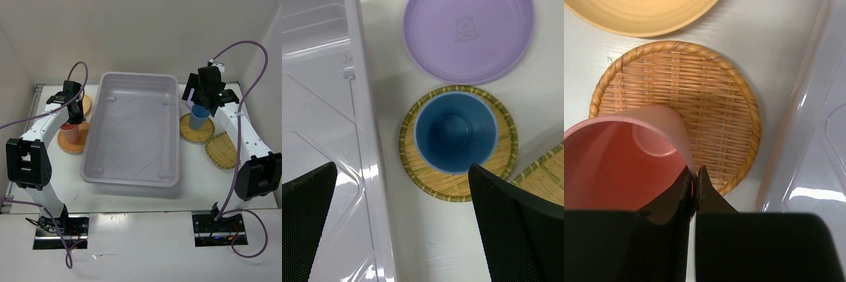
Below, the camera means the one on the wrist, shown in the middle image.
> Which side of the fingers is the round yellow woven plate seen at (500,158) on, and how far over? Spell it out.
Fourteen centimetres to the right
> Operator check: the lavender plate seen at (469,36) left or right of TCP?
Right
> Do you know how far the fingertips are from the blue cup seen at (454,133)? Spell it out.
Twenty-three centimetres
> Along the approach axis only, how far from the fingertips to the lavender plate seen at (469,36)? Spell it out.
Twenty-eight centimetres
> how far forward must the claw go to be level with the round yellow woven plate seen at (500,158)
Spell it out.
Twelve centimetres
